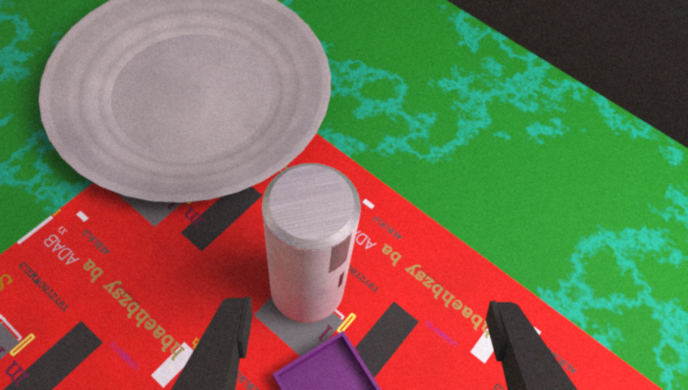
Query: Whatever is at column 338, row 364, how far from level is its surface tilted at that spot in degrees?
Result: 0
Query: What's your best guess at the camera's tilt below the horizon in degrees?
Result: 60
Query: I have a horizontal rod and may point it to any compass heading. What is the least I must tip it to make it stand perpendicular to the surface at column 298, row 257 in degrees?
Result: 0
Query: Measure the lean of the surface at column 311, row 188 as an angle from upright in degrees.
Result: 90
